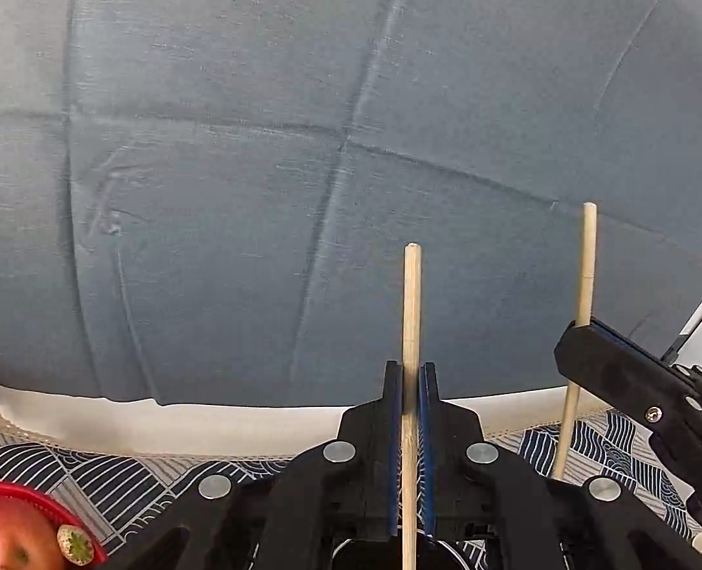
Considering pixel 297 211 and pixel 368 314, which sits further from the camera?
pixel 368 314

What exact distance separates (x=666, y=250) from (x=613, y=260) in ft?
0.40

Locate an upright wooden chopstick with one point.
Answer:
(411, 437)

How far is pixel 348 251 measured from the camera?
31.2 cm

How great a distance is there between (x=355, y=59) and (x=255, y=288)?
0.19 metres

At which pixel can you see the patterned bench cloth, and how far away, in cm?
(104, 482), 29.5 cm

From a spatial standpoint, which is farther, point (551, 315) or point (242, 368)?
point (551, 315)

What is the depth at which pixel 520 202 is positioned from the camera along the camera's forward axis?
318 mm

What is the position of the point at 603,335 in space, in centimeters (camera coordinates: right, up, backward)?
(7.9, -1.7, -10.7)

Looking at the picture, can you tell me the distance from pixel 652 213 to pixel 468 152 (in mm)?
285

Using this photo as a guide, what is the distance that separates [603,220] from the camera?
1.172ft

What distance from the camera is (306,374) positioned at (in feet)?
1.32

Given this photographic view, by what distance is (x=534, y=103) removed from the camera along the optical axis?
261 millimetres

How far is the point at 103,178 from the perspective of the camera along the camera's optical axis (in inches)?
9.07

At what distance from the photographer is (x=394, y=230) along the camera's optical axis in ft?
1.01

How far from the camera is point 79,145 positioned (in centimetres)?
21.1

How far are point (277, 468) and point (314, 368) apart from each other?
11.5 cm

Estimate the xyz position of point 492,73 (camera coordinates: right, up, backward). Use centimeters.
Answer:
(9.6, 15.1, -24.1)

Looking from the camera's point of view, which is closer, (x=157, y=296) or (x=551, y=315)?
(x=157, y=296)
